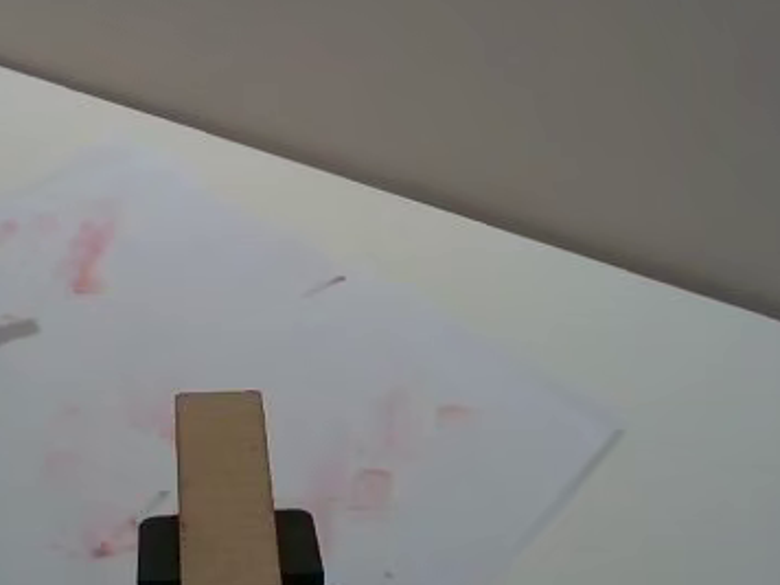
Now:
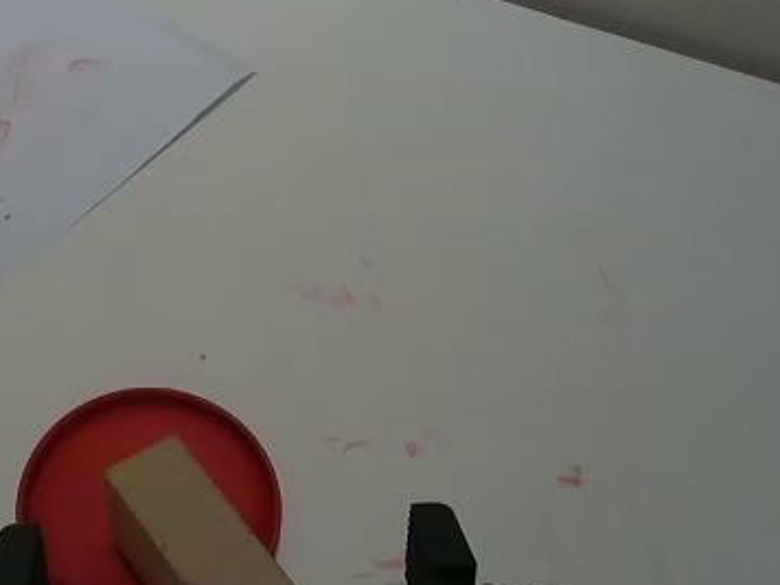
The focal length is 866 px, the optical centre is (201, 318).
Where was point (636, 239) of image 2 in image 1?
out of view
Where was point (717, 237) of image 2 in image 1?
out of view
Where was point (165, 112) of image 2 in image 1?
[547, 472]
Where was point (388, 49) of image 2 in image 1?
[778, 410]
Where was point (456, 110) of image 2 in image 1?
out of view
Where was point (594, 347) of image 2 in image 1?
out of view
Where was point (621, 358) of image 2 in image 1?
out of view
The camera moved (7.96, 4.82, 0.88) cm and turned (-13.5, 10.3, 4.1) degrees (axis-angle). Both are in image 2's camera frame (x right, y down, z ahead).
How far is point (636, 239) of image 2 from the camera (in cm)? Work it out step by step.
Match in image 1: out of view, so can't triangulate
Depth ≈ 29.4 cm
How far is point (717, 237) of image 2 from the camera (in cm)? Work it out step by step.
Match in image 1: out of view, so can't triangulate
Depth ≈ 29.6 cm
